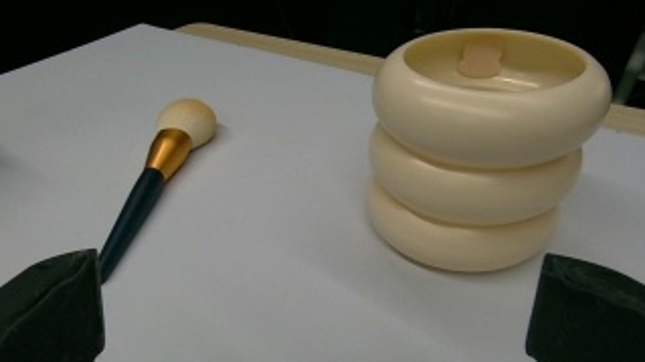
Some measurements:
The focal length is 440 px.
Judging by the image, how wide do you think the gold ferrule seen at (170, 146) is (inches)? 1.1
Ranking the cream ribbed holder seen at (492, 94) and the gold ferrule seen at (170, 146) by distance from the camera, which comes out farther? gold ferrule
